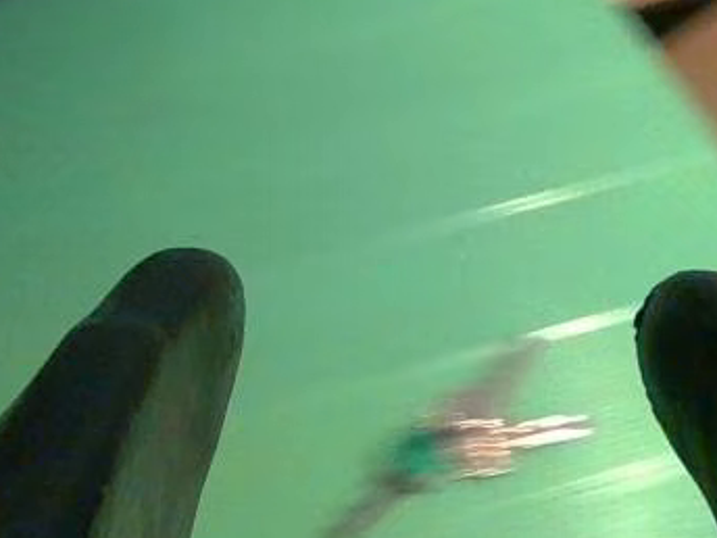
Check whether the spot at (384, 424) lies at a greater depth than the spot at (515, 188). Return a boolean. false
Guess how far the keys located at (470, 441) is from the lens. Give it in millimetres. Number only. 275
So how far away from us is the spot at (440, 49) in this picture, in millimetres? Number only. 403
Tell me the distance from the viewpoint to the spot at (643, 134). Give it in millimetres. Number only. 345
Camera-to-spot at (634, 176) range, in millimetres? Number only. 332
Please report the distance between the lens and the spot at (434, 176). Give it in millimetres. Number only. 352
